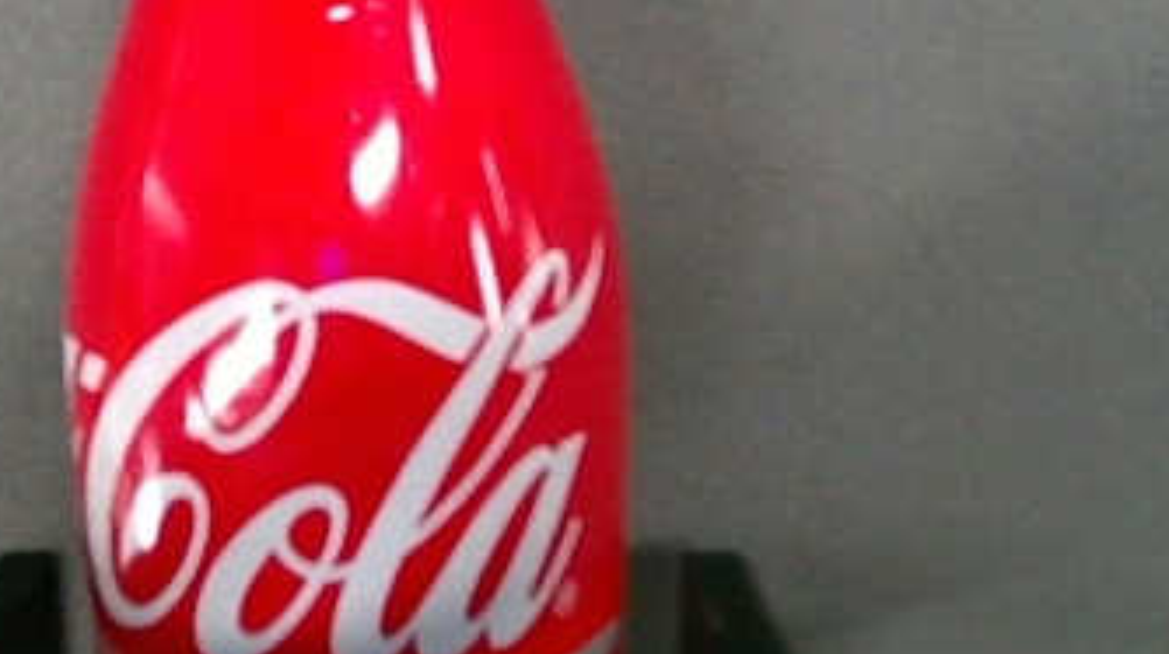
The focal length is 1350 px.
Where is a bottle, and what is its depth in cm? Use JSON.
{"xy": [348, 285], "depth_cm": 9.7}
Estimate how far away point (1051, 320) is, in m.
0.15
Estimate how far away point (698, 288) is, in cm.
15.4
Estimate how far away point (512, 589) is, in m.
0.10
